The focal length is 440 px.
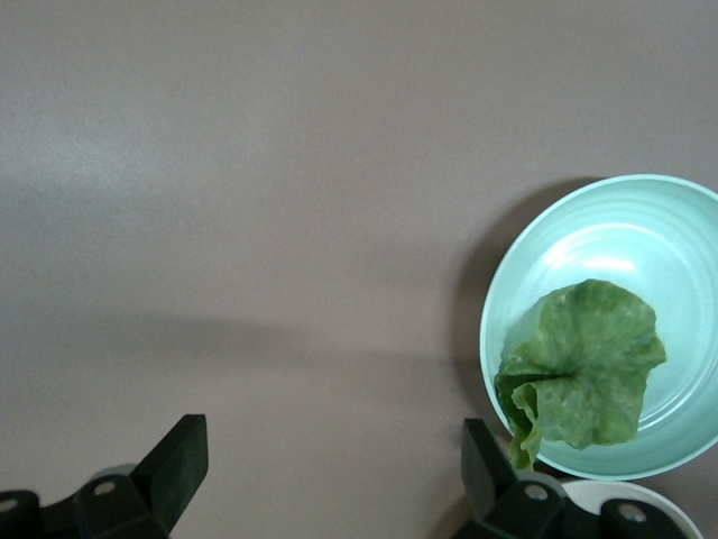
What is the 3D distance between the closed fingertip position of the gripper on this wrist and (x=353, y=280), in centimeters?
13.0

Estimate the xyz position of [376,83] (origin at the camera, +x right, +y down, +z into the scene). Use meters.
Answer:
(0.009, -0.117, 0.267)

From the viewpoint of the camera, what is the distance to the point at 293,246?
0.274 meters

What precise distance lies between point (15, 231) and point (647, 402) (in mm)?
425

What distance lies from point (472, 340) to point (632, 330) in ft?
0.334

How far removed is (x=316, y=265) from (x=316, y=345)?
52 millimetres

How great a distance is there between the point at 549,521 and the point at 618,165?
262 millimetres

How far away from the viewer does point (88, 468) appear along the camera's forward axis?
280 mm

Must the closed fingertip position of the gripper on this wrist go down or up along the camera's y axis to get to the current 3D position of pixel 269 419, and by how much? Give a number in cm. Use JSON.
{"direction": "down", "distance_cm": 3.3}

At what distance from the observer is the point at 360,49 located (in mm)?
264

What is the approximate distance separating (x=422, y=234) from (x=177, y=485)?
199 mm

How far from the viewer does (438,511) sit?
30.3 cm

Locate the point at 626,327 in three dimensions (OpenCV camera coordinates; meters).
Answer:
(0.169, 0.034, 0.277)

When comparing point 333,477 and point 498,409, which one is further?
point 333,477

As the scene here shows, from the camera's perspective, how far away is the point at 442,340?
28.9 centimetres

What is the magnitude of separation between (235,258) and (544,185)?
0.671 ft

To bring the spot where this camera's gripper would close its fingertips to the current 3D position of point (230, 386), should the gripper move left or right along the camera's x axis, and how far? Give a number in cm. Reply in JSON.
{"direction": "left", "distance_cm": 7.5}

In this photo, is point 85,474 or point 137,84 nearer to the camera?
point 137,84

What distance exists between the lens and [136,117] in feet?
0.847

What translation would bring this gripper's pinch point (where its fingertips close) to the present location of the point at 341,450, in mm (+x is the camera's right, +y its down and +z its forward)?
(-4, 57, 128)

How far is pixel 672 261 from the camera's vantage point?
0.940 feet

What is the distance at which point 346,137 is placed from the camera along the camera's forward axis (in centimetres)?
26.9

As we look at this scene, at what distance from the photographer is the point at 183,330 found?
275 mm

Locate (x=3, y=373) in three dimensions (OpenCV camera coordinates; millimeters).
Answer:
(-224, 62, 269)
